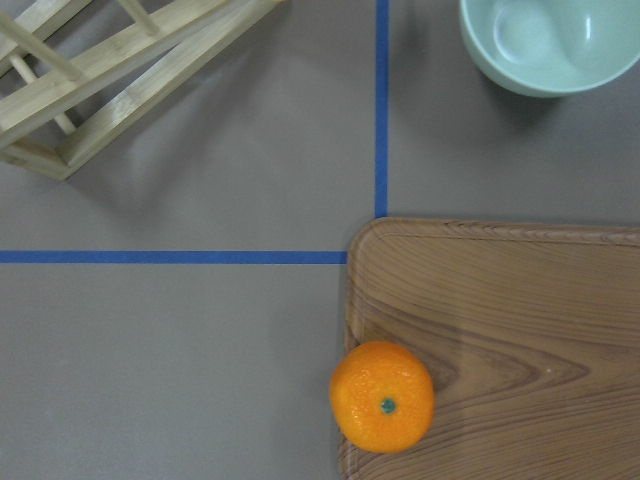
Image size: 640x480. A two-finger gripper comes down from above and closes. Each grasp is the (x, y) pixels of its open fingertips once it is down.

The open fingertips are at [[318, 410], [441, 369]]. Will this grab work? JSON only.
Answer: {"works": true}

